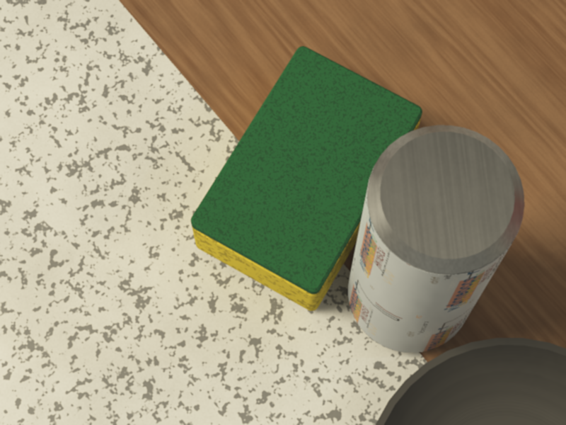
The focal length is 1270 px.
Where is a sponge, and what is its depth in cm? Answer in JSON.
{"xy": [301, 178], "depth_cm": 52.9}
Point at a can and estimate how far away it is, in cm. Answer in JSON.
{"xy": [431, 235], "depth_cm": 41.8}
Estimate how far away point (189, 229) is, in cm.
56.0
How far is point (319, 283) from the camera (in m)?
0.514
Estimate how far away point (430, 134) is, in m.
0.429
